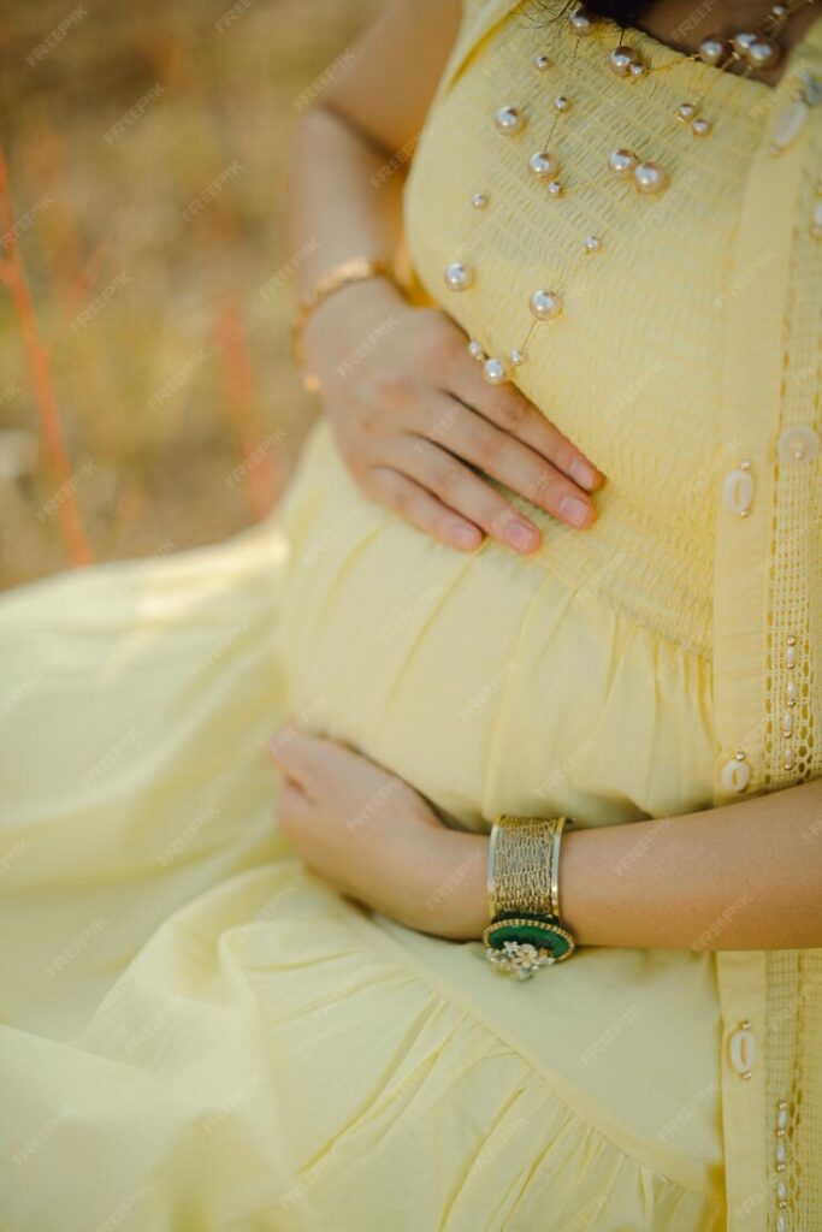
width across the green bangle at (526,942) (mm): 34
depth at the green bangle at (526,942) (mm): 663
